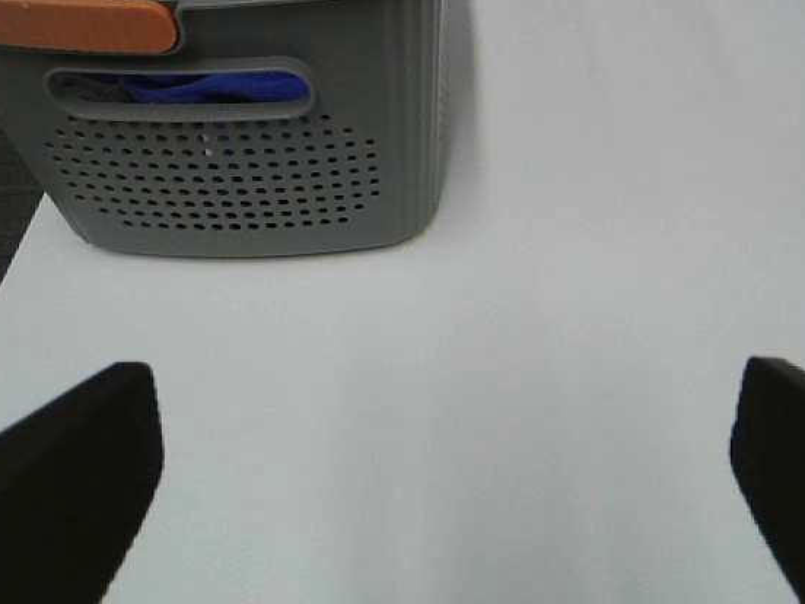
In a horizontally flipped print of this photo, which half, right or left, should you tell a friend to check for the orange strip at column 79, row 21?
Right
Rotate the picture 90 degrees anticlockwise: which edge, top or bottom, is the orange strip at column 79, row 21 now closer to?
Bottom
